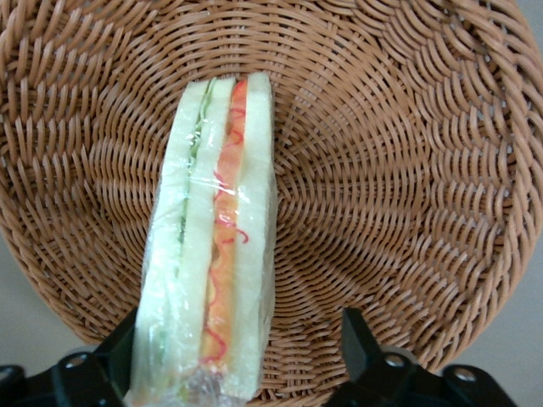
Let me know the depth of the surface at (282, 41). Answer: 179 mm
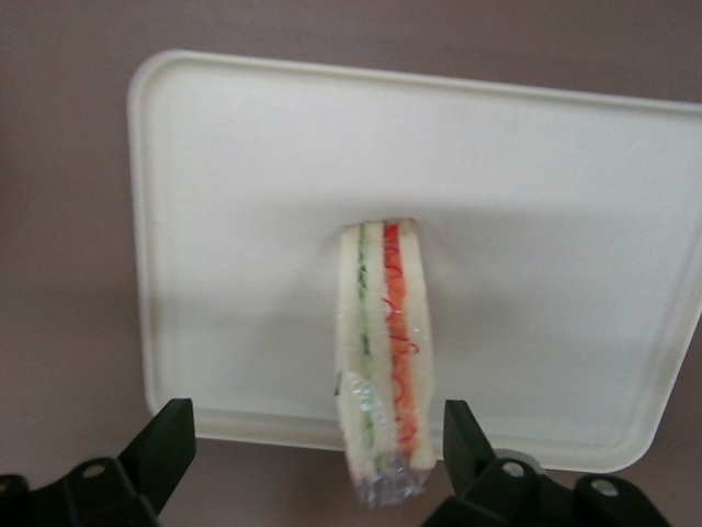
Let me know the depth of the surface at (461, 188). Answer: 271 mm
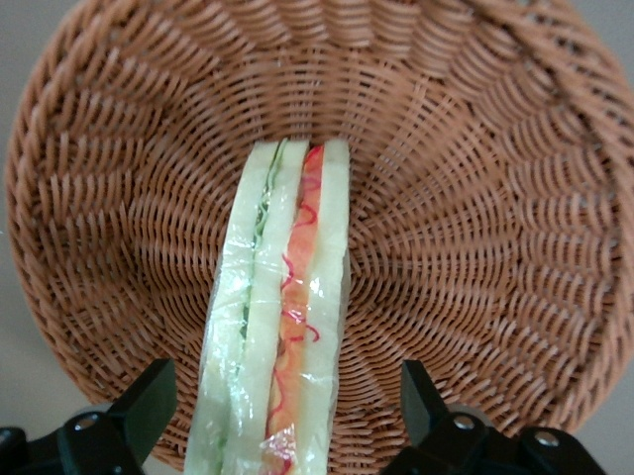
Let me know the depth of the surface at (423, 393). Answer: 120 mm
